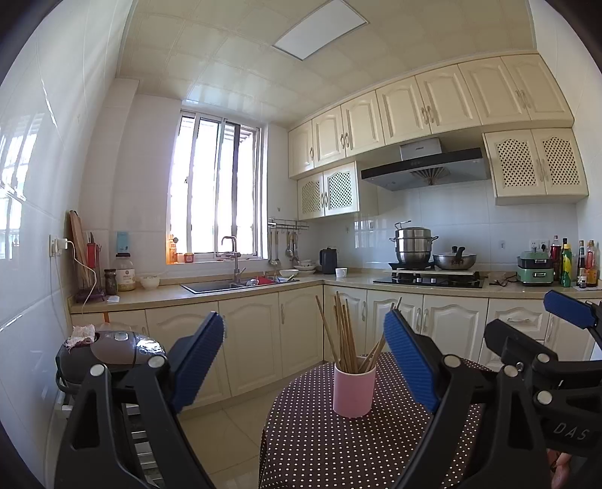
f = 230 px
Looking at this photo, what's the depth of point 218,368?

1.31 m.

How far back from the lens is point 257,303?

1.54 m.

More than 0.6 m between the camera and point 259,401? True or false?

True.

